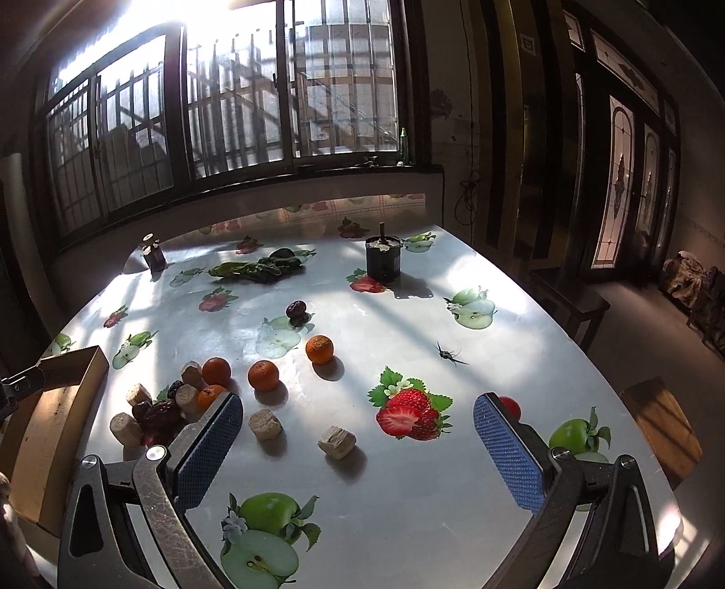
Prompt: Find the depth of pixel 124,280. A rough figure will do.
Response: roughly 57 cm

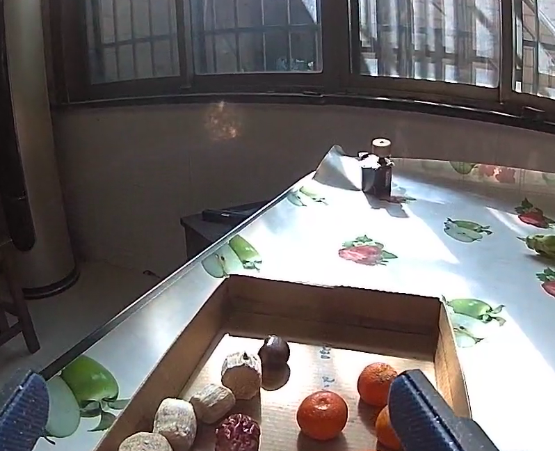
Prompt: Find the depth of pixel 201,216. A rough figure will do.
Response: roughly 143 cm

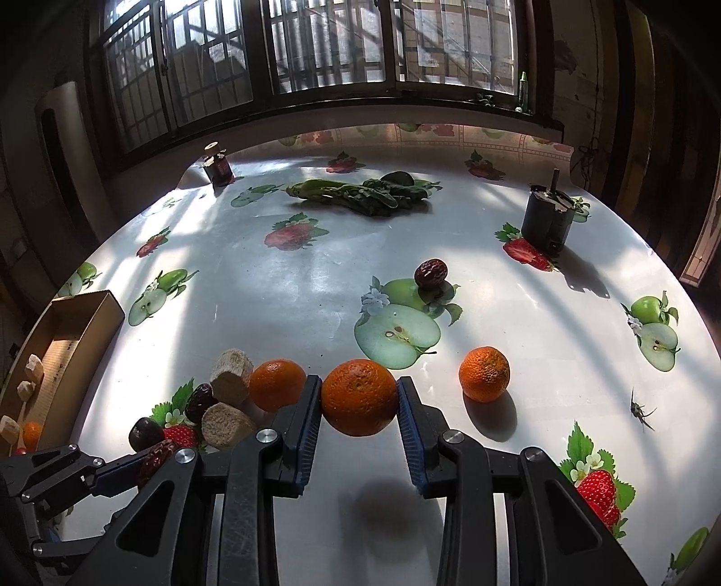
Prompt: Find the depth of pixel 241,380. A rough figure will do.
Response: roughly 14 cm

